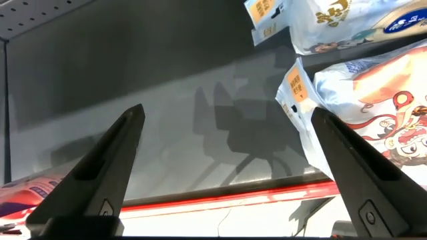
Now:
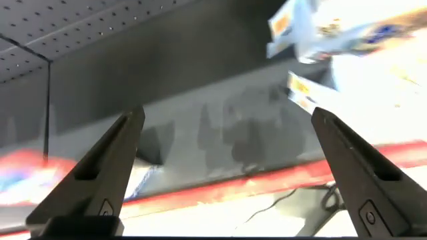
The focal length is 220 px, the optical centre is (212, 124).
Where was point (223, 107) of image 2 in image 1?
[200, 107]
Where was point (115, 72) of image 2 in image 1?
[77, 57]
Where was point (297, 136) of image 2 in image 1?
[287, 149]
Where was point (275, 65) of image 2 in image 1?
[266, 53]
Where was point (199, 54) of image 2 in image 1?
[173, 36]
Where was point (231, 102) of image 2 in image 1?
[209, 101]
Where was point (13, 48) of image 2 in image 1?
out of view
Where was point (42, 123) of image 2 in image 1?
[1, 116]
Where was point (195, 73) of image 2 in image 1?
[168, 62]
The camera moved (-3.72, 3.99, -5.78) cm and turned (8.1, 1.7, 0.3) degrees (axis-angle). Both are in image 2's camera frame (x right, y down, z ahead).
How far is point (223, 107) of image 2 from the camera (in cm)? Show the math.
Match in image 1: (200, 107)
Lens distortion: small
Corrected for the turn = (200, 107) rotated by (-8.1, -1.7, -0.3) degrees = (193, 138)
Parallax in y = 138 - 107 = 31 px
Pixels from centre = 138 - 124 = 14 px
Depth = (focal length * move down - pixels from centre * move ahead) / parallax = (220 * 3.99 - 14 * (-5.78)) / 31 = (877.8 - (-80.92)) / 31 = 958.72 / 31 = 30.9 cm
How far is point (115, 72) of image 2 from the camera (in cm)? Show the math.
Match in image 1: (77, 57)
Lens distortion: small
Corrected for the turn = (77, 57) rotated by (-8.1, -1.7, -0.3) degrees = (72, 90)
Parallax in x = 72 - 115 = -43 px
Pixels from centre = 72 - 212 = -140 px
Depth = (focal length * move right - pixels from centre * move ahead) / parallax = (220 * (-3.72) - (-140) * (-5.78)) / (-43) = (-818.4 - 809.2) / (-43) = -1627.6 / (-43) = 37.9 cm
